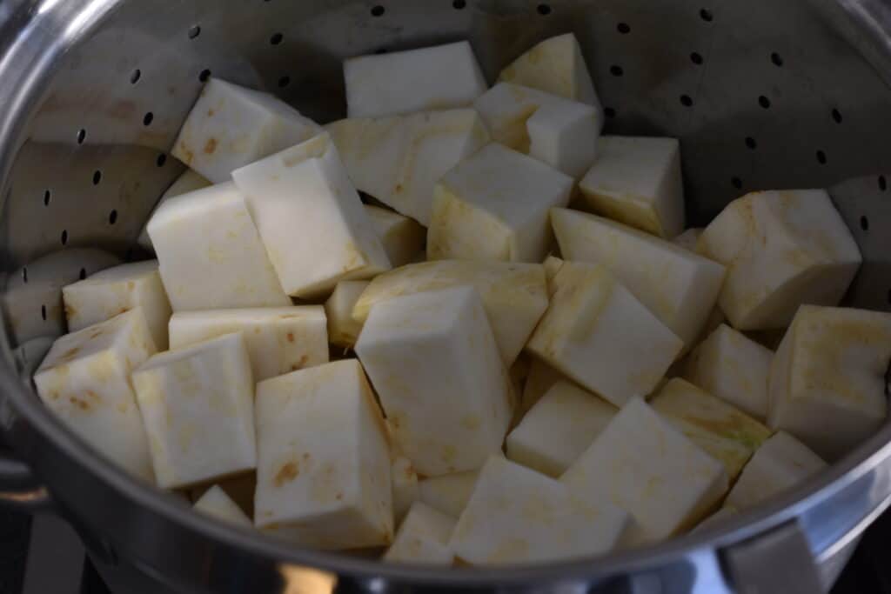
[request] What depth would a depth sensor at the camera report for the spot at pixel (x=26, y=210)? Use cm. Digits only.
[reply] 38.7
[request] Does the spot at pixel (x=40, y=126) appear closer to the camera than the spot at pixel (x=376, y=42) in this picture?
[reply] Yes
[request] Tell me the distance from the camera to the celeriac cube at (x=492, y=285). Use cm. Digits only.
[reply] 39.5
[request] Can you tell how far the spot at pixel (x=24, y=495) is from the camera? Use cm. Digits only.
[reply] 33.0
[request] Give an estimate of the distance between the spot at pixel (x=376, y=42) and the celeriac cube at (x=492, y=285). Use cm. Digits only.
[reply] 9.0
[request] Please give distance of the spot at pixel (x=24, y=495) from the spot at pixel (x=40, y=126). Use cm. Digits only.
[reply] 9.6
